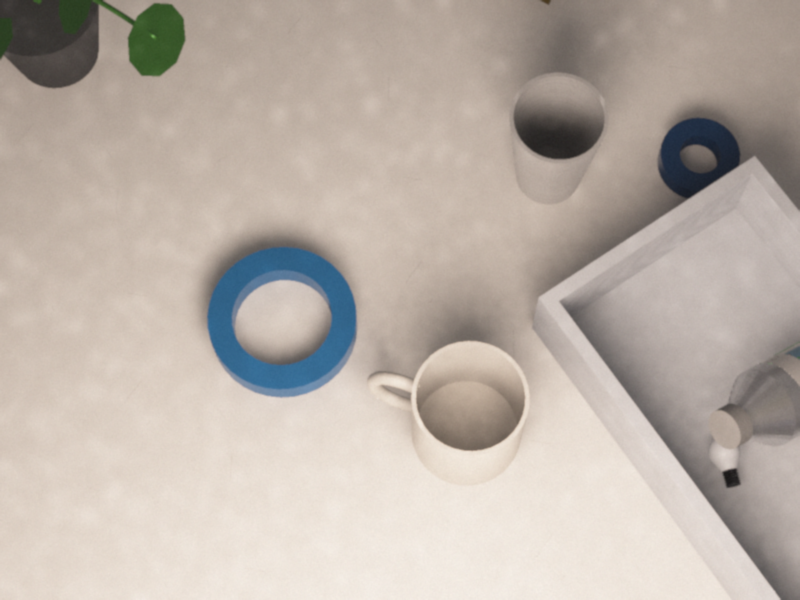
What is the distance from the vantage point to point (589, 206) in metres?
1.40

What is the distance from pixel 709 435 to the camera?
133.8 centimetres

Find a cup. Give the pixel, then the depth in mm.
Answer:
[557, 133], 1391 mm

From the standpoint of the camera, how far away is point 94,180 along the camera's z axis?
140.9cm

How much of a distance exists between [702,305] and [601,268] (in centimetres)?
11.2

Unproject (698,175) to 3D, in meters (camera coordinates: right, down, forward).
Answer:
(0.234, -0.098, 1.387)

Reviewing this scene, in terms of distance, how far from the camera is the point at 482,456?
1.24m

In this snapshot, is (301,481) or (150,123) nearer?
(301,481)

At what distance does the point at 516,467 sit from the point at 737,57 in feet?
1.28

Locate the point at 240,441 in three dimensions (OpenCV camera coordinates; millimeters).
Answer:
(-121, 107, 1341)

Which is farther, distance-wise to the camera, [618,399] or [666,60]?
[666,60]

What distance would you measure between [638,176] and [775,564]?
0.32 metres

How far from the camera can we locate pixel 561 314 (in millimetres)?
1293

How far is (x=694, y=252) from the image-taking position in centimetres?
138.4

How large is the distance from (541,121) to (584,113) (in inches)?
1.67

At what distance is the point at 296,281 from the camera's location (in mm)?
1381

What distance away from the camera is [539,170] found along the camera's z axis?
1.32 metres
